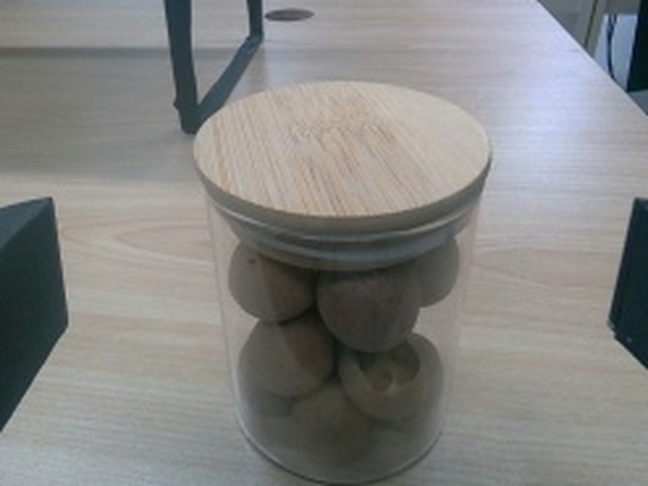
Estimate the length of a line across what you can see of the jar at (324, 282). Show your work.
Actual span ≈ 5.1 cm
Edge pixels: (219, 282), (463, 282)
Span in the image = 463 − 219 = 244 px
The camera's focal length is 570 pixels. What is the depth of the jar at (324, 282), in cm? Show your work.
Depth = focal length × actual span / span in the image = 570 × 5.1 / 244 = 11.9 cm
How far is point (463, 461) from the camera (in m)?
0.137
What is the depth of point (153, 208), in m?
0.243
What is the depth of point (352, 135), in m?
0.123
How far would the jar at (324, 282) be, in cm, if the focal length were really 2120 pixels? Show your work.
Depth = focal length × actual span / span in the image = 2120 × 5.1 / 244 = 44.3 cm
